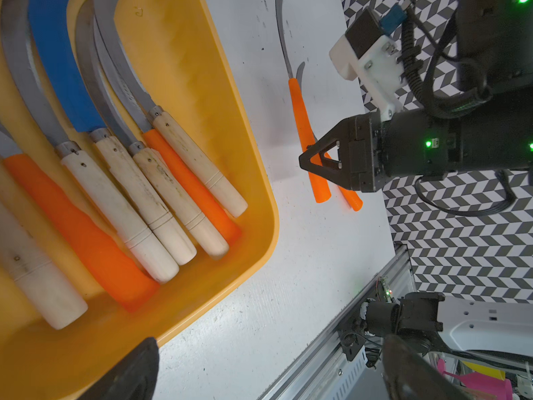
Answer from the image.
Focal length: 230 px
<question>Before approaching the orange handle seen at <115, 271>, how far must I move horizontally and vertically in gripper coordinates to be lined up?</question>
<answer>4.6 inches left, then 1.7 inches down</answer>
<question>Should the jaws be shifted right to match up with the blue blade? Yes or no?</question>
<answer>no</answer>
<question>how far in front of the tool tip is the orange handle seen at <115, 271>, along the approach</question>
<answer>3.5 inches</answer>
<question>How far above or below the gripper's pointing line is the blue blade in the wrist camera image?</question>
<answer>5.6 inches up</answer>
